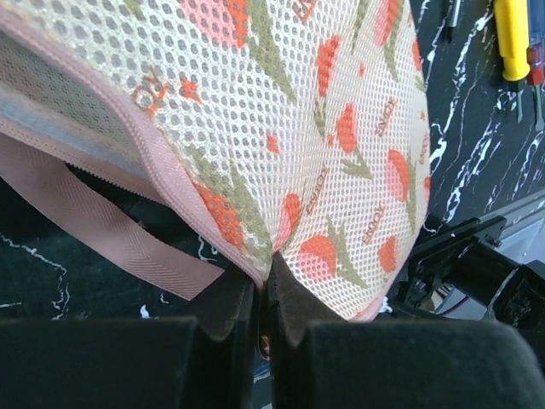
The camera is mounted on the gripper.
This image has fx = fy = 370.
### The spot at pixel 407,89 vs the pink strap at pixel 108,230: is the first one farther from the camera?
yes

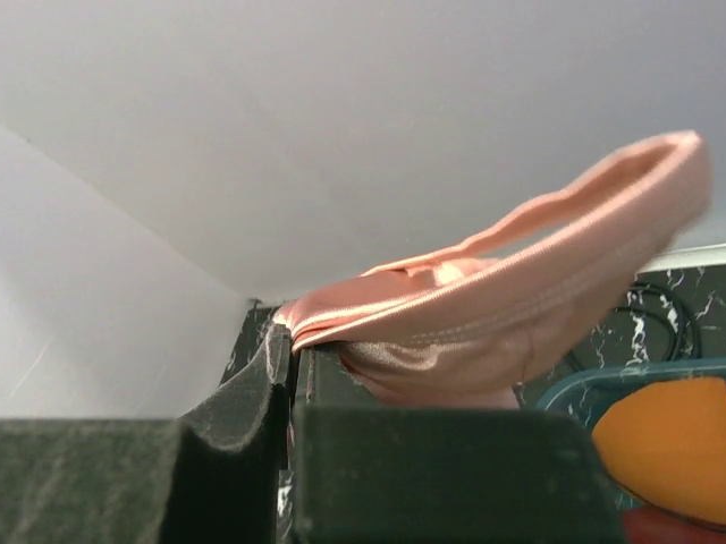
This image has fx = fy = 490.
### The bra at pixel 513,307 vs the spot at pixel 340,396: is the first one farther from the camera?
yes

